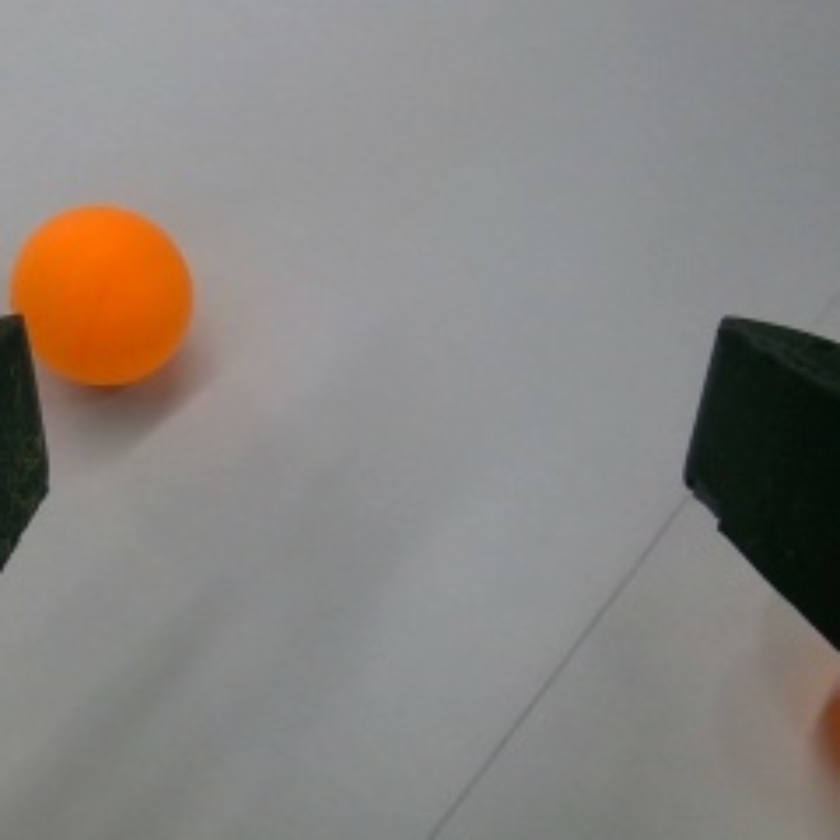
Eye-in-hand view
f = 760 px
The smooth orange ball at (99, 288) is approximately 3.8 cm in width.
